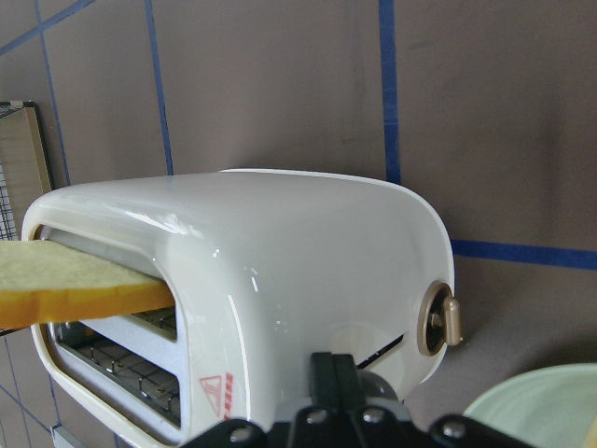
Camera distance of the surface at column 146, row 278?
Around 18.6 cm.
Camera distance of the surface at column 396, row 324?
Around 19.9 cm.
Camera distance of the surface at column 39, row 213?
Around 23.4 cm.
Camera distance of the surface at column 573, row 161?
Around 21.4 cm.
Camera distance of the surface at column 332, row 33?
Around 28.4 cm.
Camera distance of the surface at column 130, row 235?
Around 17.8 cm.
